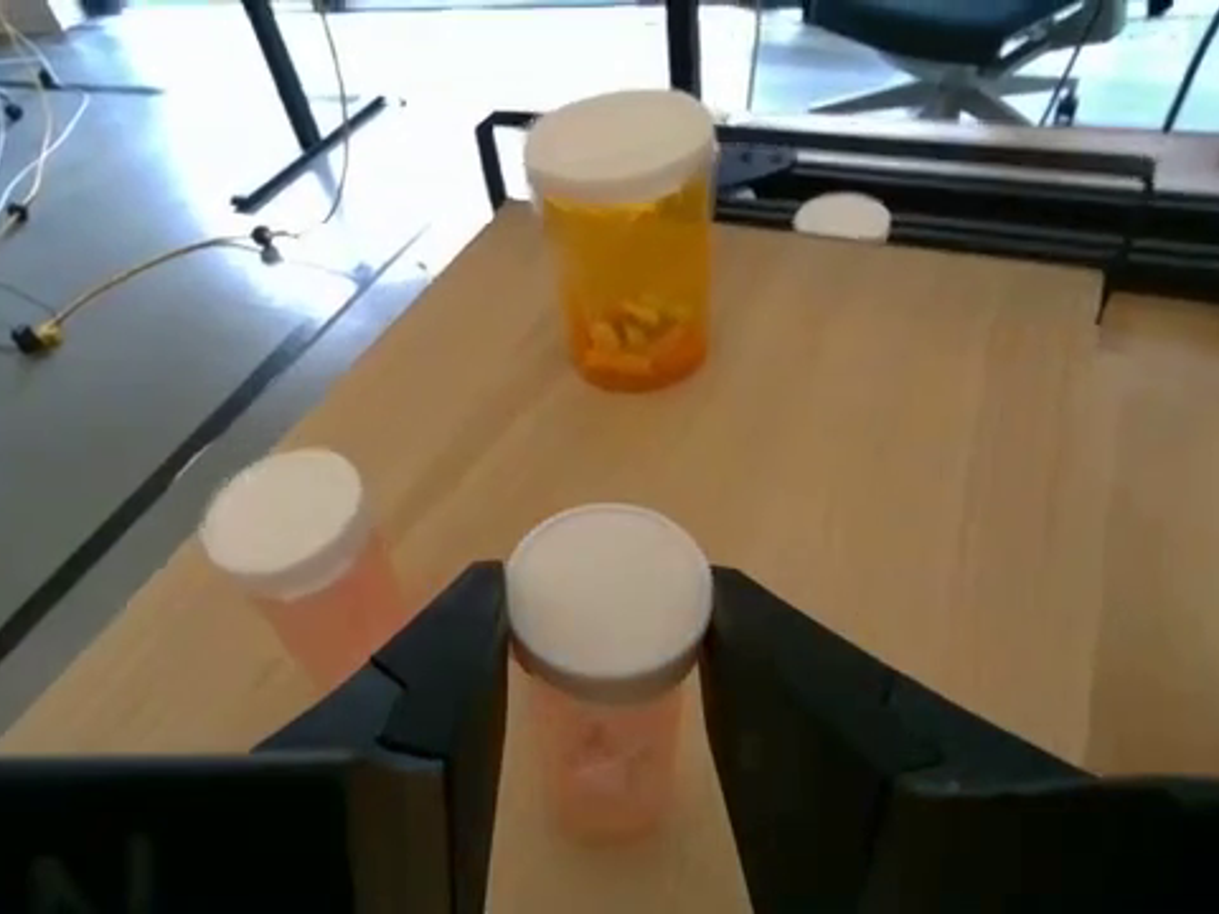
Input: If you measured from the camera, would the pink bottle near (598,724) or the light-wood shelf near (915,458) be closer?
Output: The pink bottle
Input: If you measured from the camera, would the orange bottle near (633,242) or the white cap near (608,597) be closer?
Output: The white cap
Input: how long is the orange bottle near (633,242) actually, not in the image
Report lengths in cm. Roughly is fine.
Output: Approximately 8cm
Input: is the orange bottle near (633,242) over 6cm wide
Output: No
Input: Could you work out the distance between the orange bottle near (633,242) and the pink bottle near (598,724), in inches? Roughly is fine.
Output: Approximately 5in
